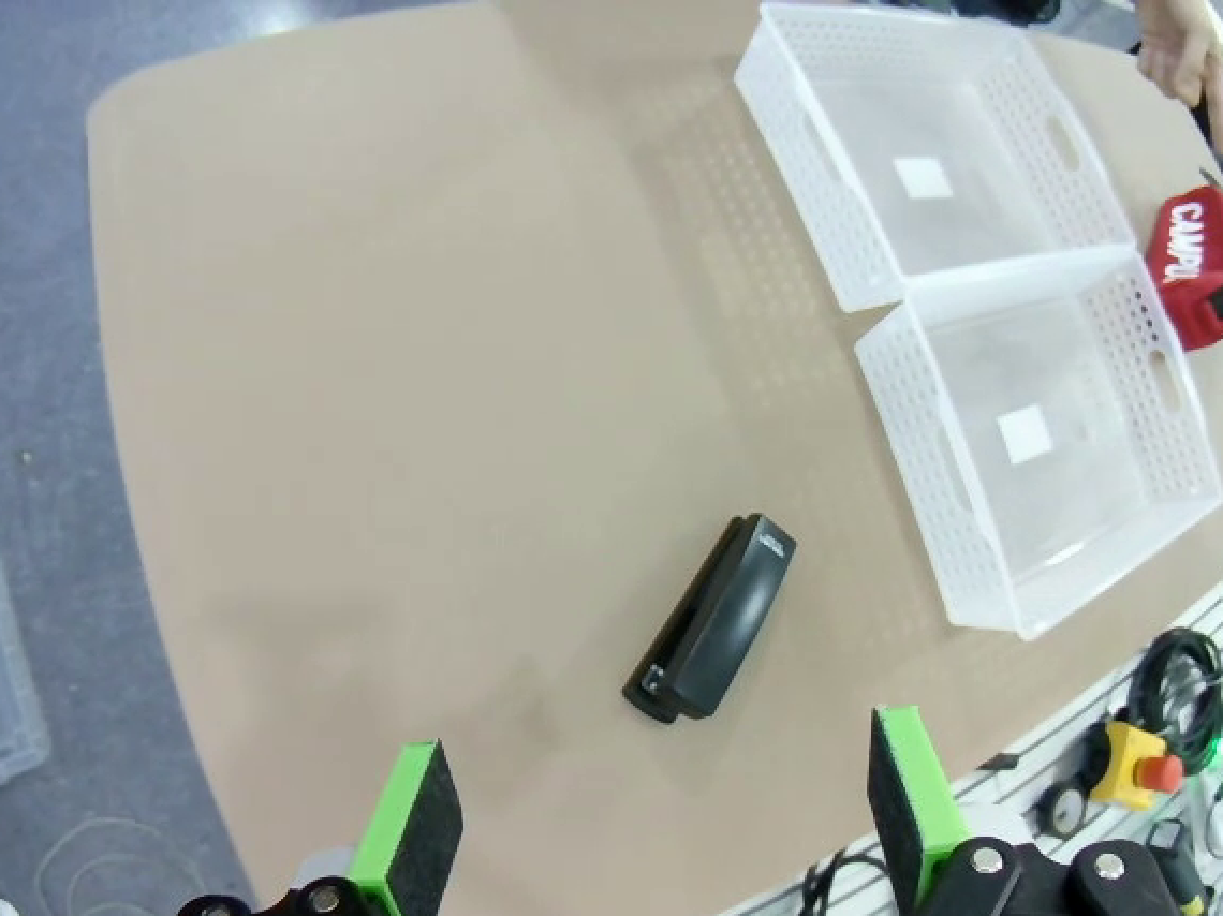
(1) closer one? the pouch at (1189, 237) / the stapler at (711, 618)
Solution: The stapler.
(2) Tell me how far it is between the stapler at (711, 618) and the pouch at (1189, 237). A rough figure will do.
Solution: Roughly 66 centimeters.
